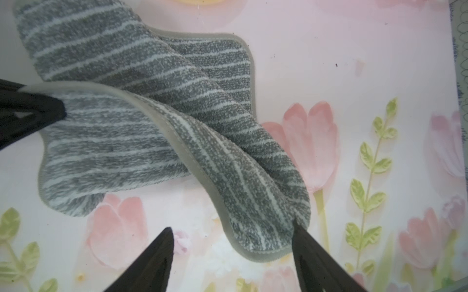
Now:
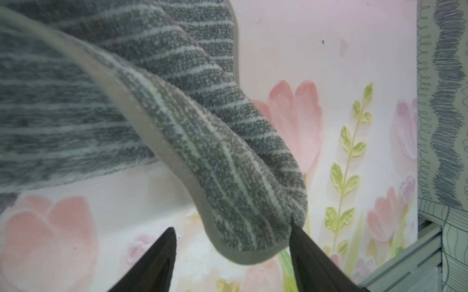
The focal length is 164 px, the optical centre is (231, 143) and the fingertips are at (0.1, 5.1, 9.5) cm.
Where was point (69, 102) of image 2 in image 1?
[135, 135]
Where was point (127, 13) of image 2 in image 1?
[171, 74]
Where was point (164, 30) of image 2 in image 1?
[195, 82]
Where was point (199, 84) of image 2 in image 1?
[220, 116]
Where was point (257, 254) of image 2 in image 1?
[265, 254]
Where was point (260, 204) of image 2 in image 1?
[265, 211]
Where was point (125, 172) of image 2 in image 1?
[168, 182]
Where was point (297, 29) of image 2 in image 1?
[309, 57]
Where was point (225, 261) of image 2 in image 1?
[244, 262]
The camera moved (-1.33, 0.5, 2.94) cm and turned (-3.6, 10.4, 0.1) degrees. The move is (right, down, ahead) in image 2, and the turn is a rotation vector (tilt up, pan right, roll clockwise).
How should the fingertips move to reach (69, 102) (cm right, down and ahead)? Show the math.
Match in image 1: (135, 135)
Lens distortion: small, but non-square pixels can throw off triangulation
Depth by eye ≈ 10.4 cm
Right of the camera ≈ -10.3 cm
Down from the camera ≈ -2.4 cm
From the fingertips = (right, down, depth) - fingertips = (-10.3, -2.4, 10.4) - (0.1, 5.1, 9.5) = (-10.4, -7.5, 0.9) cm
Between the fingers? no
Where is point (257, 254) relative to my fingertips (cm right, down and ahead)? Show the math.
Match in image 1: (265, 254)
Lens distortion: small
Without the rotation = (265, 254) rotated by (3.6, -10.4, -0.1) degrees = (234, 238)
Disparity in x = 234 - 257 = -23 px
Pixels from centre = 234 - 231 = 3 px
Depth = (focal length × move right - pixels from centre × move ahead) / disparity = (164 × (-1.33) - 3 × 2.94) / (-23) = (-218.12 - 8.82) / (-23) = -226.94 / (-23) = 9.9 cm
Right of the camera ≈ 1.6 cm
Down from the camera ≈ 6.2 cm
From the fingertips = (right, down, depth) - fingertips = (1.6, 6.2, 9.9) - (0.1, 5.1, 9.5) = (1.5, 1.1, 0.4) cm
Between the fingers? maybe
